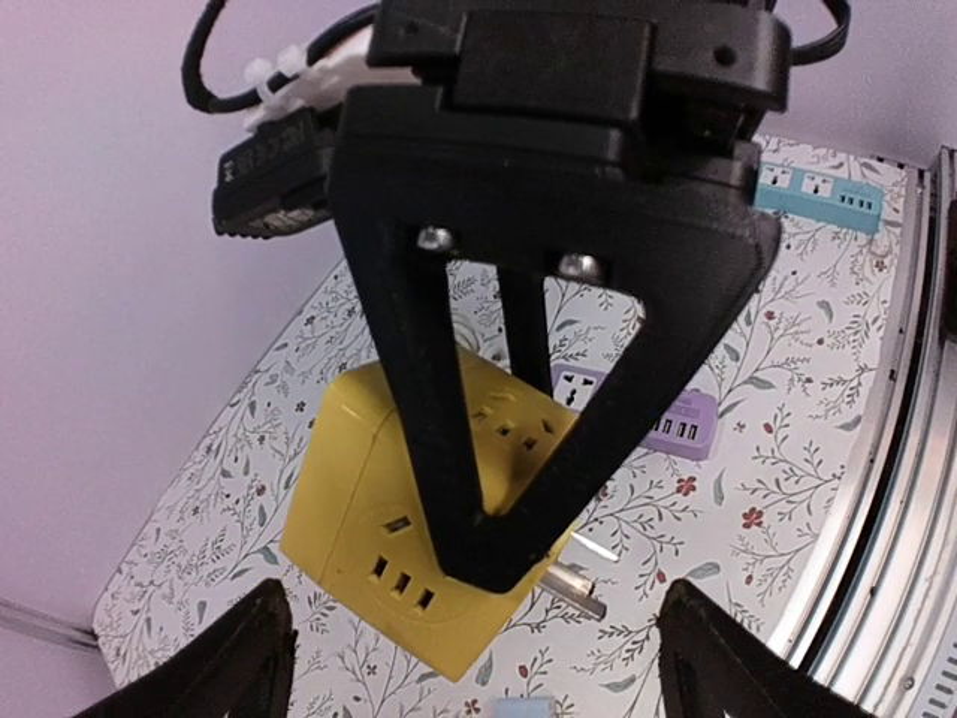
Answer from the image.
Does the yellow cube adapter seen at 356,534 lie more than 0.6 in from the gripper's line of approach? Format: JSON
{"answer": true}
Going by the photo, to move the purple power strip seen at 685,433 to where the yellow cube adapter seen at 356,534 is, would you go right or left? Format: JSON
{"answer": "left"}
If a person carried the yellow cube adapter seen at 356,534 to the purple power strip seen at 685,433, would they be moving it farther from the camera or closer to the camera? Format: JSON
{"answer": "farther"}
